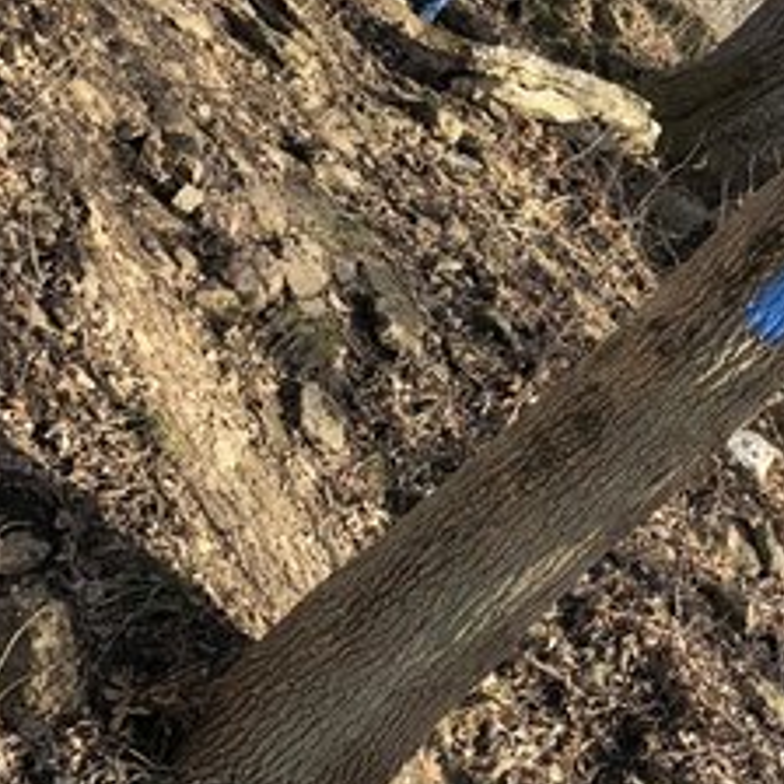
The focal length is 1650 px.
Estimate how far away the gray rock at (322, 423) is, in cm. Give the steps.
Opposite edges: (318, 384), (323, 454)
True size ≈ 26.0 cm
Apparent size = √((323 − 318)² + (454 − 384)²) = 70 px
Depth = focal length × true size / apparent size = 1650 × 26.0 / 70 = 612.9 cm
